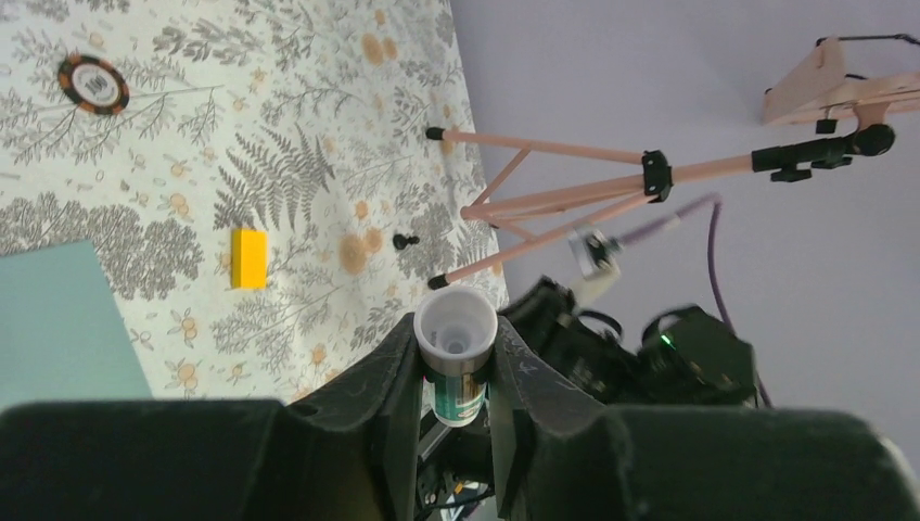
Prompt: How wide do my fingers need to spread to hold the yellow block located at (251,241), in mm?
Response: 28 millimeters

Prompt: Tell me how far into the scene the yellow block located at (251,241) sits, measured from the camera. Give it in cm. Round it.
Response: 40 centimeters

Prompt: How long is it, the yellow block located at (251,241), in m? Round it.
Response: 0.05 meters

